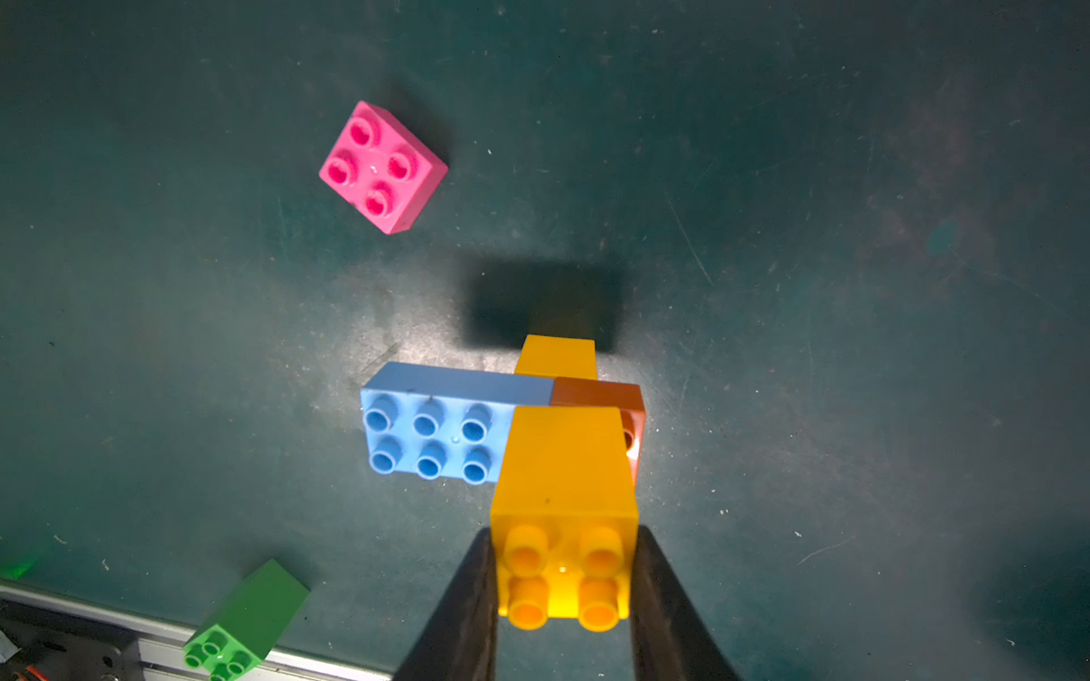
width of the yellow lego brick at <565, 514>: 3.2 cm
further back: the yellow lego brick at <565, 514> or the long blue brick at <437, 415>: the long blue brick
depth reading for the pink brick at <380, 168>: 14.4 cm
